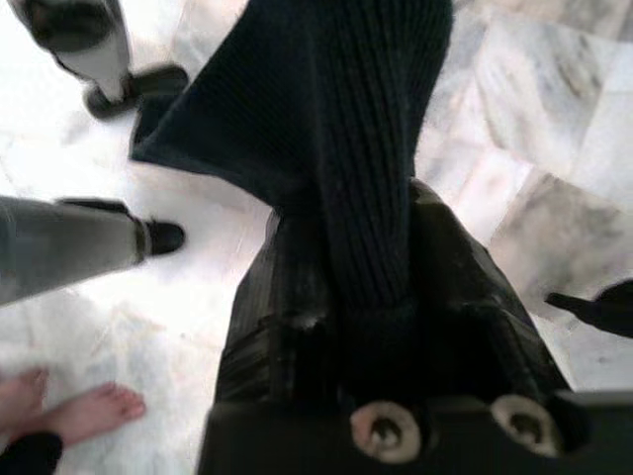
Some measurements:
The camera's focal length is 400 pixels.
The estimated depth of the surface at (47, 35) from the camera is 35.3 cm.
By my estimate, the surface at (25, 280) is 25.3 cm from the camera.
The surface at (378, 298) sits 6.1 cm from the camera.
The surface at (288, 429) appears at a camera distance of 6.4 cm.
